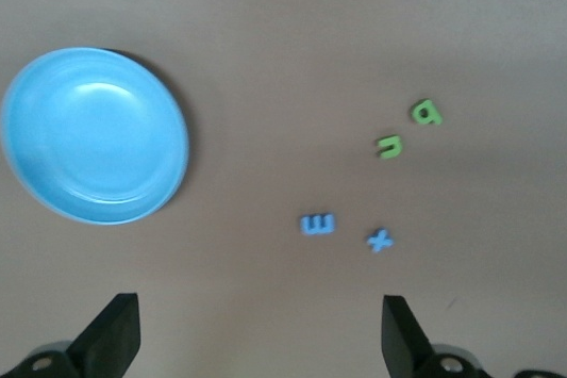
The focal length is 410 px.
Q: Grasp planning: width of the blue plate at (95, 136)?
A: 20.2 cm
